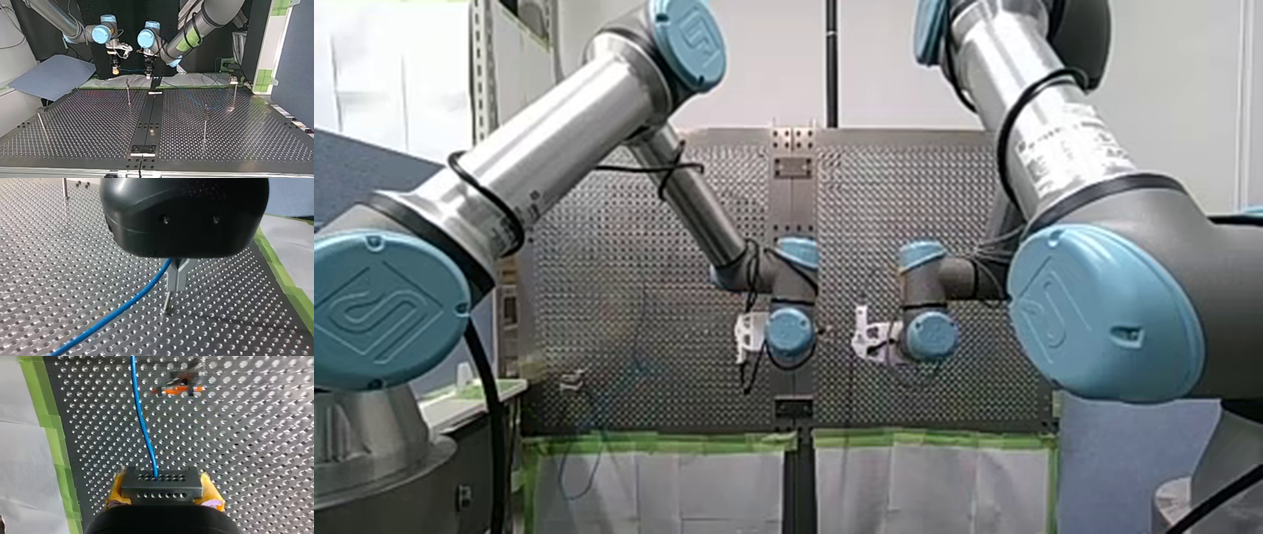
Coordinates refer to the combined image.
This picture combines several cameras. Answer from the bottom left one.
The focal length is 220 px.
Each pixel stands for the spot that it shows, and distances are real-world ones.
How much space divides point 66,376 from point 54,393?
4.4 cm

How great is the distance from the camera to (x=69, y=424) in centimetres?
41.7

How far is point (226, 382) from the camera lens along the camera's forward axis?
1.032 ft

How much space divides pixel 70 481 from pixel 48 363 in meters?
0.239

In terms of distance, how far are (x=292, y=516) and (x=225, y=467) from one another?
0.145m

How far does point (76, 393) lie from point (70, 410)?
3.6 cm

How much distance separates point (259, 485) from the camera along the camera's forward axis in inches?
14.67

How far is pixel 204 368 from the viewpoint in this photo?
12.33 inches

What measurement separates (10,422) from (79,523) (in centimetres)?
27.0

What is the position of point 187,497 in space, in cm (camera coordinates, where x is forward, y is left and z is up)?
(11.3, -1.5, -2.3)

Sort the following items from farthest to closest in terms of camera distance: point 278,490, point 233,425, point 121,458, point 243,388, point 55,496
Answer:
point 55,496
point 121,458
point 278,490
point 233,425
point 243,388

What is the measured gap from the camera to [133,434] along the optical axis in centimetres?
39.2

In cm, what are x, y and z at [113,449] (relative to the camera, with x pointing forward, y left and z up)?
(41.6, 8.3, 0.4)

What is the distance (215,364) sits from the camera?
308 millimetres

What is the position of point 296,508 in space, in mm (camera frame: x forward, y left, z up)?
(374, -232, -96)

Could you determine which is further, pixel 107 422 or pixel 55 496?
pixel 55 496

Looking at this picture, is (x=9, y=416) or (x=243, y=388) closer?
(x=243, y=388)

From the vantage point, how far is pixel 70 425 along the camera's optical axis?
1.368ft

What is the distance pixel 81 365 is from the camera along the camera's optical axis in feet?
1.176

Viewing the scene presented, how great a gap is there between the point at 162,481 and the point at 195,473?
0.020 m

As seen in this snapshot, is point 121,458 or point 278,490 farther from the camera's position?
point 121,458

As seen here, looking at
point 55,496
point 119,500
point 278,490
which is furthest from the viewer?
point 55,496

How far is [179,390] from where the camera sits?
178mm
